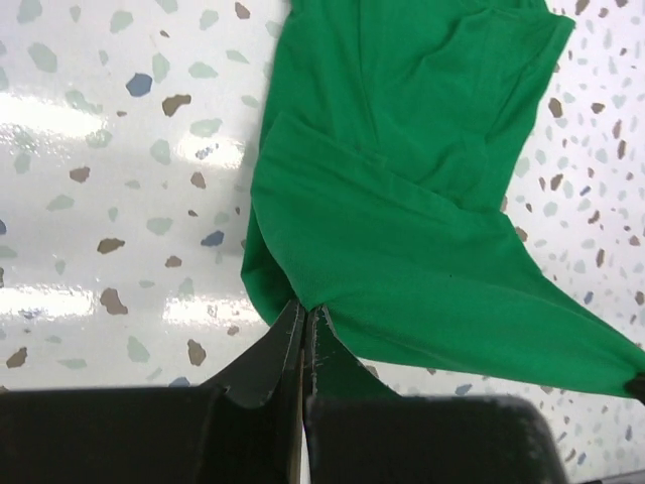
more distant: point 22,320 or point 610,412: point 610,412
more distant: point 608,211 or point 72,315: point 608,211
more distant: point 575,144 or point 158,233: point 575,144
distance between point 608,211 and point 158,233: 45 cm
depth reading for point 257,174: 26 cm
